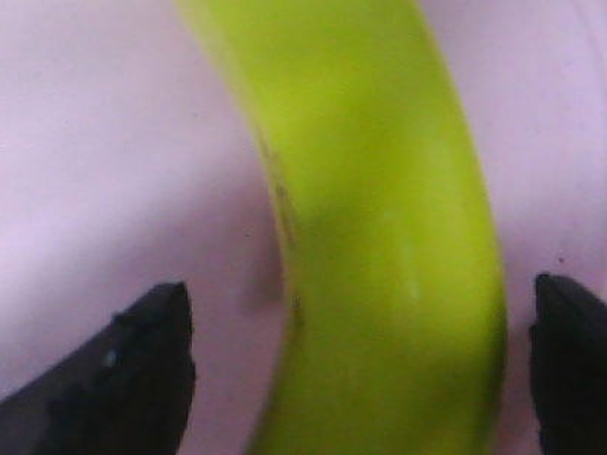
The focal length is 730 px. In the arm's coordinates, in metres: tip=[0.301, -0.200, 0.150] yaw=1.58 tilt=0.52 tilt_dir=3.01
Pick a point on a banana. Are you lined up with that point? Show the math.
Banana: at (368, 448)
Going straight down, the gripper lands at: (357, 365)
Error right in the picture ≈ 0.003 m
Error up in the picture ≈ -0.013 m
Picture right, in the arm's axes = (cos(yaw), sin(yaw)) = (cos(1.58), sin(1.58)) = (-0.009, 1.000)
Picture up, in the arm's axes = (-sin(yaw), cos(yaw)) = (-1.000, -0.009)
Move = error right * picture right + error up * picture up = 0.003 * (-0.009, 1.000) + (-0.013) * (-1.000, -0.009) = (0.013, 0.003) m
Target = tip + move = (0.301, -0.200) + (0.013, 0.003) = (0.314, -0.197) m
Length of the move = sqrt(0.013^2 + 0.003^2) = 0.013 m
Lined up (within 0.02 m)? 0.013 < 0.02, so yes
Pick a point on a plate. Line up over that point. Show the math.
Plate: at (73, 160)
Going straight down, the gripper lands at: (357, 365)
Error right in the picture ≈ -0.054 m
Error up in the picture ≈ 0.034 m
Picture right, in the arm's axes = (cos(yaw), sin(yaw)) = (cos(1.58), sin(1.58)) = (-0.009, 1.000)
Picture up, in the arm's axes = (-sin(yaw), cos(yaw)) = (-1.000, -0.009)
Move = error right * picture right + error up * picture up = -0.054 * (-0.009, 1.000) + 0.034 * (-1.000, -0.009) = (-0.034, -0.054) m
Target = tip + move = (0.301, -0.200) + (-0.034, -0.054) = (0.267, -0.254) m
Length of the move = sqrt((-0.034)^2 + (-0.054)^2) = 0.064 m
Lined up already (within 0.02 m)? 0.064 >= 0.02, so no
